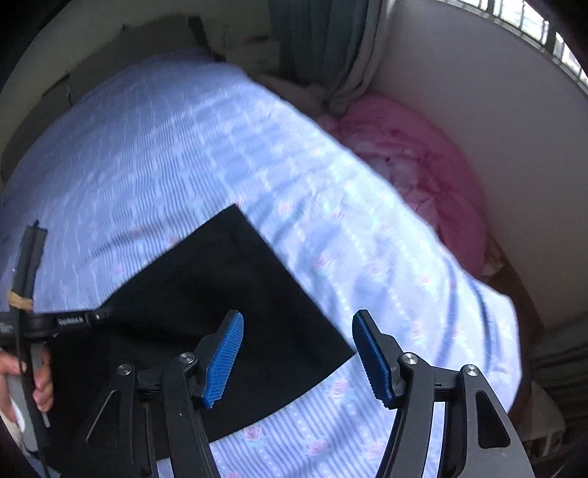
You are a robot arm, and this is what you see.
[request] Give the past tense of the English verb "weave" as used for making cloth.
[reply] Wove
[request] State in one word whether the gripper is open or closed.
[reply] Open
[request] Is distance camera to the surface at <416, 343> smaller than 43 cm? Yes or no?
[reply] Yes.
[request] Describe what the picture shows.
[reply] A dark piece of fabric lies on a bed with a patterned pale blue and white sheet, with black gripper jaws in front and a person's hand holding a dark device at the left.
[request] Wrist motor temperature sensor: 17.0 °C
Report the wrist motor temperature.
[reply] 17.0 °C
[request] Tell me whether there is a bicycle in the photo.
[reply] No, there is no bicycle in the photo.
